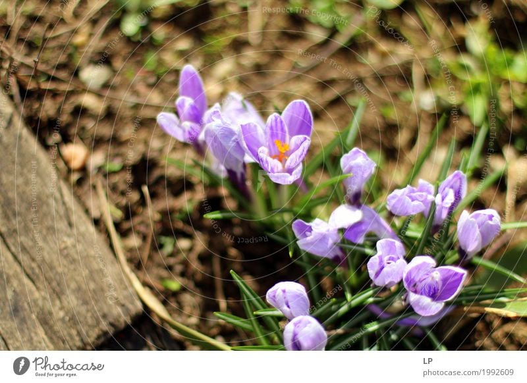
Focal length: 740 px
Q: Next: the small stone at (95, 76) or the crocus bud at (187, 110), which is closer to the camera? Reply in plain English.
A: The nearer one is the crocus bud.
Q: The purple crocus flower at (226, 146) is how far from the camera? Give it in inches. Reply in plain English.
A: Looks like 15.6 inches.
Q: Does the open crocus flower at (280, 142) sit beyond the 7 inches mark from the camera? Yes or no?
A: yes
